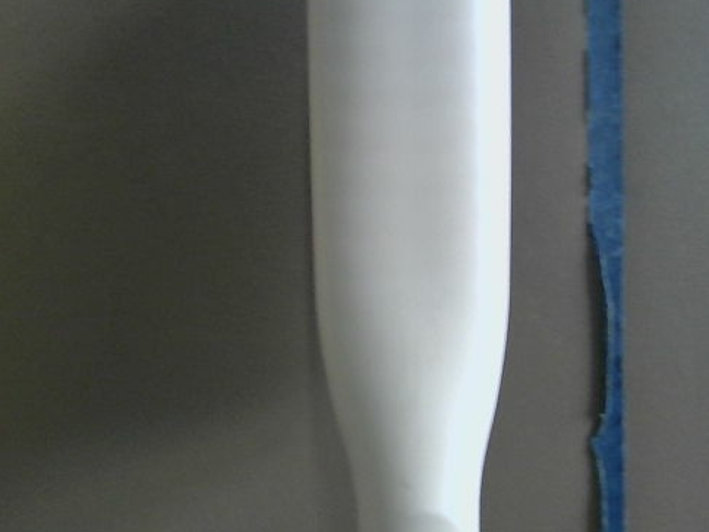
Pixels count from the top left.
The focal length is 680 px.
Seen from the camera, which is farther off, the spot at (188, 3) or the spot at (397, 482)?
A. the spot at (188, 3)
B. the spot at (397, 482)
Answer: A
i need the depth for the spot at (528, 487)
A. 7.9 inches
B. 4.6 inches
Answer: A
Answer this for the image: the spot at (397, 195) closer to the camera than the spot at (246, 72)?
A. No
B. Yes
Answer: B
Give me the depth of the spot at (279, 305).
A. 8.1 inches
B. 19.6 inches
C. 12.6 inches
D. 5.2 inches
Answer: A
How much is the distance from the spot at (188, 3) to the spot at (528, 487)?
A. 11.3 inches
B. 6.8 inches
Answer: B
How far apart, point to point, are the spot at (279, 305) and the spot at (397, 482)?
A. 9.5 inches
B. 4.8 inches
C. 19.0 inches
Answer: B
